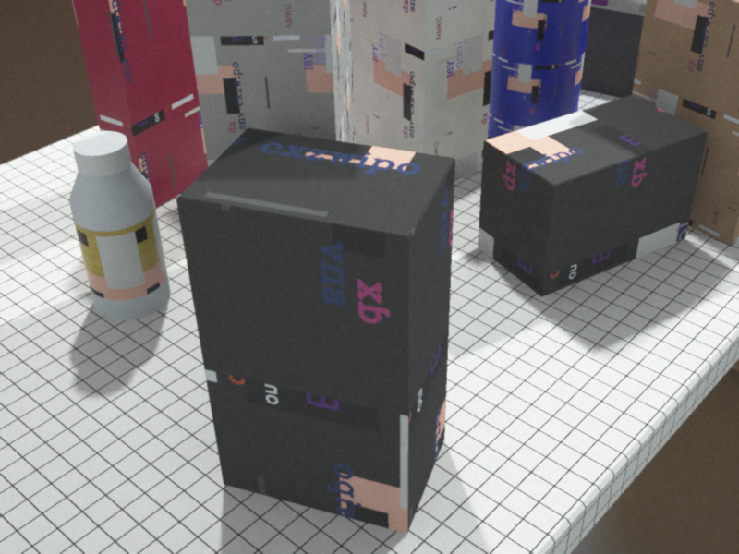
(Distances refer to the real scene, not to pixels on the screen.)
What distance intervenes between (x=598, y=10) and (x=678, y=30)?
204 millimetres

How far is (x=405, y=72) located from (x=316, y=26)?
0.251 metres

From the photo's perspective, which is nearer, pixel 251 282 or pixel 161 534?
pixel 251 282

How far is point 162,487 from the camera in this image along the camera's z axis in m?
0.448

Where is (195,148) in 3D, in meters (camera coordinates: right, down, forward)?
(-0.129, -0.095, 0.677)

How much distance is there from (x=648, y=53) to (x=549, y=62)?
8.8 cm

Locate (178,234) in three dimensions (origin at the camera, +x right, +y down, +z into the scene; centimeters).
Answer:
(-13.2, -2.9, 63.4)

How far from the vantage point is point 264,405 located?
405mm

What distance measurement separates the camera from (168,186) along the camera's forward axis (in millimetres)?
666

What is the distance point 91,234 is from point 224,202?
0.661 feet

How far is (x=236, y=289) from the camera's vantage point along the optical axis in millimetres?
370

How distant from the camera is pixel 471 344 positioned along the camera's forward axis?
53.1cm

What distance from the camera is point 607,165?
0.537 m

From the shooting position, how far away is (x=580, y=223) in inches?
21.64

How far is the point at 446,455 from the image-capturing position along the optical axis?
461 millimetres

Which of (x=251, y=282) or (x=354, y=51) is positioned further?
(x=354, y=51)

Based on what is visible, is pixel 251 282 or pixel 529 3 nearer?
pixel 251 282
